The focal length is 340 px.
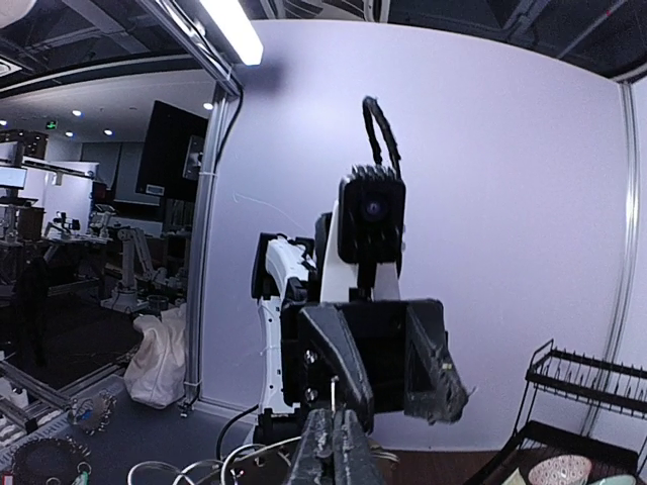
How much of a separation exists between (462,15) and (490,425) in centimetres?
300.2

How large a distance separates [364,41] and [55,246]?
3545 millimetres

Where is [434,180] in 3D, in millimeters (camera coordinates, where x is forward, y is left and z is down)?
(683, -220, -122)

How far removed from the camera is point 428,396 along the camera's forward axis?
0.14 m

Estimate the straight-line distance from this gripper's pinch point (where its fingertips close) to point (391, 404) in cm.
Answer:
10.5

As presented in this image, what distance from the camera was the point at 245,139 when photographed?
27.87 inches

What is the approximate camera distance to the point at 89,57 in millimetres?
2990

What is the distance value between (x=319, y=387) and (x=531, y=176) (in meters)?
0.70

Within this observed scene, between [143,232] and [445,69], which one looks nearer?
[445,69]

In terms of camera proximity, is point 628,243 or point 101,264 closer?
point 628,243

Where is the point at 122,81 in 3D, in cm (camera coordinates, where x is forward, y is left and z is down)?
(326.5, 242.5, -186.5)

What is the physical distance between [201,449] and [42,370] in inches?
79.90

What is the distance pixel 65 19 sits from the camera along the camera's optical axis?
90.96 inches

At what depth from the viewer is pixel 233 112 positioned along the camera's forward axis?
0.70 m

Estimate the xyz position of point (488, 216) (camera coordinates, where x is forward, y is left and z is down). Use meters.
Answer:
(0.674, -0.340, -0.048)

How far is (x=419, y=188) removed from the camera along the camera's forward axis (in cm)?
68.5

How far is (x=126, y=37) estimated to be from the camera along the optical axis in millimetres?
2781

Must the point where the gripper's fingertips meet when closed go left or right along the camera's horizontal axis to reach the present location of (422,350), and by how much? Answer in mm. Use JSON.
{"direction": "right", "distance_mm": 43}

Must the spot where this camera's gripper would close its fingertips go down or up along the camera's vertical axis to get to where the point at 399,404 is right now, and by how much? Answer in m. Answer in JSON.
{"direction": "down", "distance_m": 0.042}

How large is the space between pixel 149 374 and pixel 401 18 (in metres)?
3.07

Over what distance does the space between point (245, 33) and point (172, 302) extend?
0.99 metres

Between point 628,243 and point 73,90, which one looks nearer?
point 628,243

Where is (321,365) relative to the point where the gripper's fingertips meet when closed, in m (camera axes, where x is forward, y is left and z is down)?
(0.077, 0.005, 0.010)

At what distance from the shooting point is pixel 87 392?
60.4 centimetres

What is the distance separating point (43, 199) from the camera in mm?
2795

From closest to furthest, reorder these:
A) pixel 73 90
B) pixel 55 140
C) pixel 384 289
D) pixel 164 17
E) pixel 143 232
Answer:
pixel 384 289 < pixel 164 17 < pixel 143 232 < pixel 73 90 < pixel 55 140

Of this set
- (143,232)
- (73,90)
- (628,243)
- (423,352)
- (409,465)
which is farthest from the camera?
(73,90)
